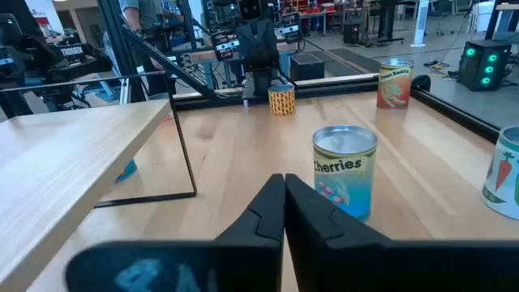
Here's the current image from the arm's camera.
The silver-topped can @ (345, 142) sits 19.4 centimeters from the gripper's fingertips.
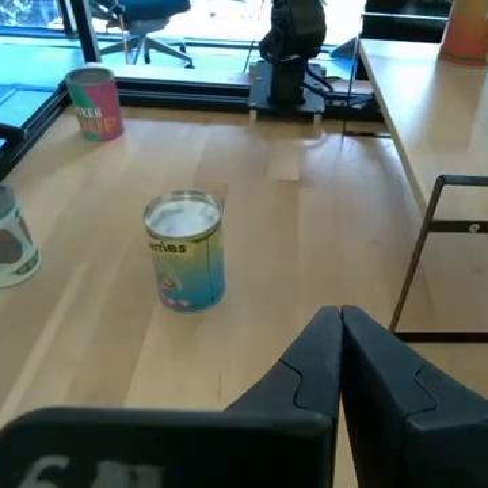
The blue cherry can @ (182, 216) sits 30.1 centimeters from the gripper's fingertips.
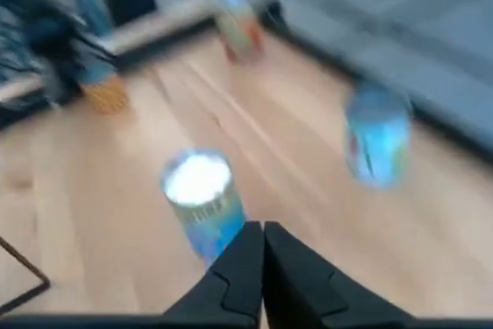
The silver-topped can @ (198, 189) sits 22.3 centimeters from the gripper's fingertips.
